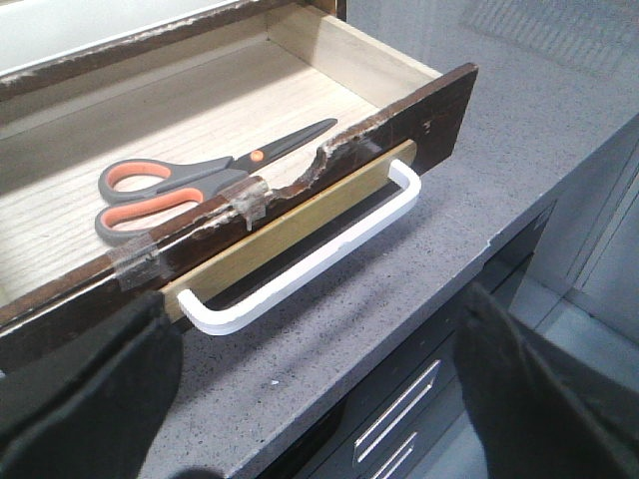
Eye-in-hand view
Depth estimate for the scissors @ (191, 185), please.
33.0 centimeters

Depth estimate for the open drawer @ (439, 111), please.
31.9 centimeters

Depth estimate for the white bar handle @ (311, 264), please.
25.7 centimeters

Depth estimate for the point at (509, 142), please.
56.5 centimeters

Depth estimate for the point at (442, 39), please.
74.8 centimeters

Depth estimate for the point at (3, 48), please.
27.2 centimeters

